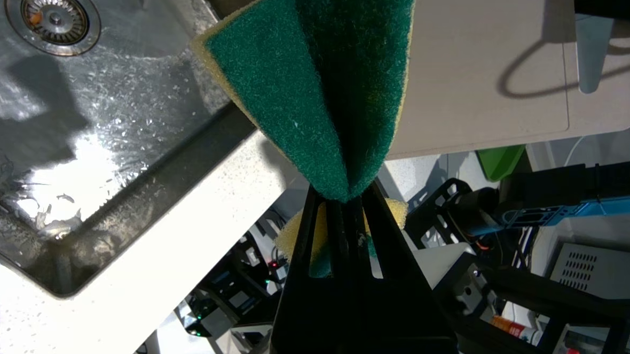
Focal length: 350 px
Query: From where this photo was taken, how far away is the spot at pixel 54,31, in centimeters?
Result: 53.4 cm
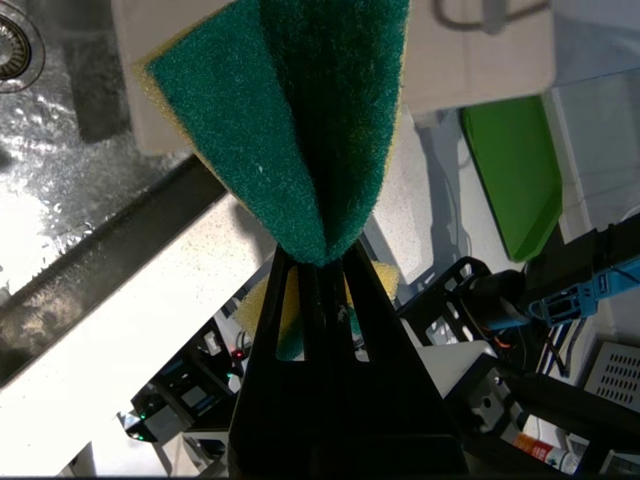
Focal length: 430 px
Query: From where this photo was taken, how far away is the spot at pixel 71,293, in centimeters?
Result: 54.0 cm
